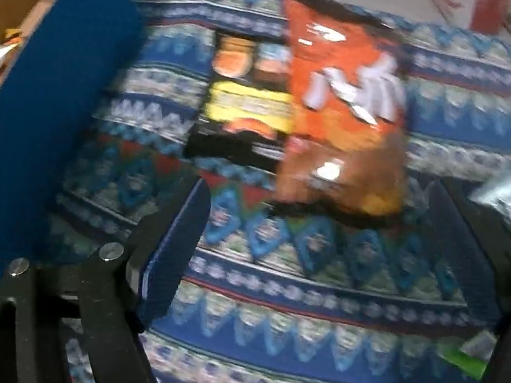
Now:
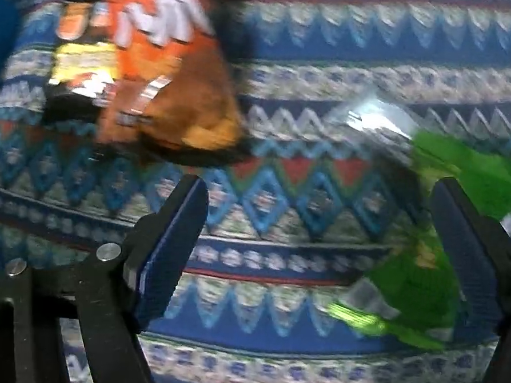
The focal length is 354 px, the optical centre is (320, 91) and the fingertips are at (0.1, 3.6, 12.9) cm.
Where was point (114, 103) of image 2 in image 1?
[296, 161]
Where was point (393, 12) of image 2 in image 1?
out of view
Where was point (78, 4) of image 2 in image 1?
[236, 39]
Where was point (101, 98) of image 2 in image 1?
[267, 148]
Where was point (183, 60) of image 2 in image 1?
[384, 138]
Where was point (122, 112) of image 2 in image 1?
[312, 176]
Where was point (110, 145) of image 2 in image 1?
[289, 203]
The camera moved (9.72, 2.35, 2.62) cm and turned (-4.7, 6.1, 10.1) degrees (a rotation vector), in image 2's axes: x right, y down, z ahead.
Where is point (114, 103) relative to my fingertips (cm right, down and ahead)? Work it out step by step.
In image 1: (296, 161)
Lens distortion: too large to triangulate
Depth by eye ≈ 18.9 cm
Right of the camera ≈ -12.5 cm
Down from the camera ≈ 0.8 cm
From the fingertips = (right, down, depth) − fingertips = (-12.5, 0.8, 18.9) − (0.1, 3.6, 12.9) = (-12.6, -2.8, 6.0) cm
Between the fingers? no
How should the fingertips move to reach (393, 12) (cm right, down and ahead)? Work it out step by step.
In image 1: out of view, so can't triangulate
Depth by eye ≈ 26.8 cm
Right of the camera ≈ 5.7 cm
Down from the camera ≈ -6.2 cm
From the fingertips = (right, down, depth) − fingertips = (5.7, -6.2, 26.8) − (0.1, 3.6, 12.9) = (5.6, -9.8, 13.9) cm
Between the fingers? no
